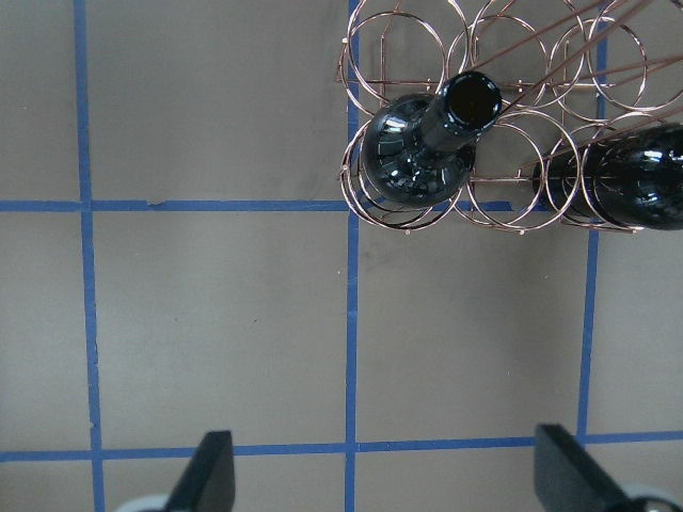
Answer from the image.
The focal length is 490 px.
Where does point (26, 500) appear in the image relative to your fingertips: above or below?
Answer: below
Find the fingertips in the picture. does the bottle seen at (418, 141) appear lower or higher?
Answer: higher
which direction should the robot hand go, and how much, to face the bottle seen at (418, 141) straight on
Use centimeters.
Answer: right: 2.8 cm, up: 11.1 cm
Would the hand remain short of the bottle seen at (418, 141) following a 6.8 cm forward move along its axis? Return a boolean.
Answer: true
